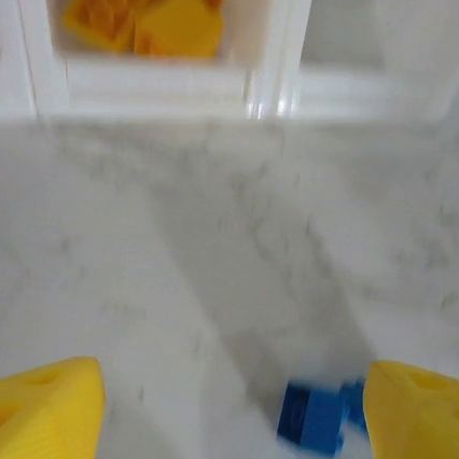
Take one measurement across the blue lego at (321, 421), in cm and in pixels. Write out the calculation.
True size ≈ 3.1 cm
Endpoints: (320, 388), (322, 455)
Size in pixels = sqrt((322 - 320)^2 + (455 - 388)^2) = 67 px
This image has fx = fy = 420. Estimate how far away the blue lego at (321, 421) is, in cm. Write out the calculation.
Distance from the camera = focal length * true size / size in pixels = 420 * 3.1 / 67 = 19.4 cm
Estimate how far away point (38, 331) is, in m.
0.210
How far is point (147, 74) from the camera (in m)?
0.207
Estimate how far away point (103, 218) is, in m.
0.231
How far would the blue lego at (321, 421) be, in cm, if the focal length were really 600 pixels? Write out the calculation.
Distance from the camera = focal length * true size / size in pixels = 600 * 3.1 / 67 = 27.8 cm
